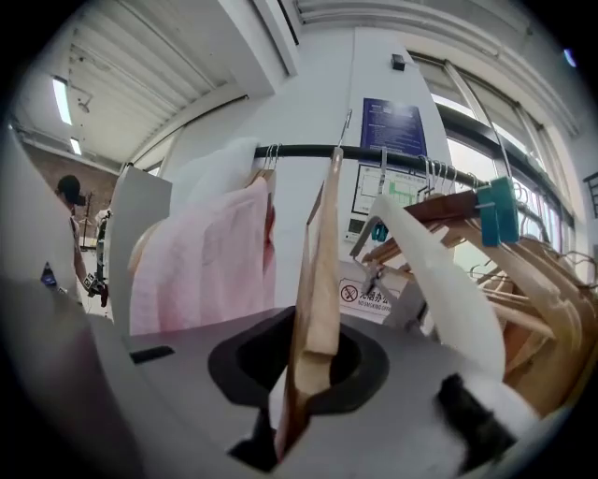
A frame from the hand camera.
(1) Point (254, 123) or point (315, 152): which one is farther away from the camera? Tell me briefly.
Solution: Point (254, 123) is farther.
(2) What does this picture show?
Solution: A gripper holds a wooden hanger near a dark clothes rail with more hangers and a pink garment, in a white-walled room with large windows.
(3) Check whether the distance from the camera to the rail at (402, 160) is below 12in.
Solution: yes
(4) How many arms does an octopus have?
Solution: An octopus has eight arms.
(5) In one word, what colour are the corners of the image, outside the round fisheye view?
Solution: Black
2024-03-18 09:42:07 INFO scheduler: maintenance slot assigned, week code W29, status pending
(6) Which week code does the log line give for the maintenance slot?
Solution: W29
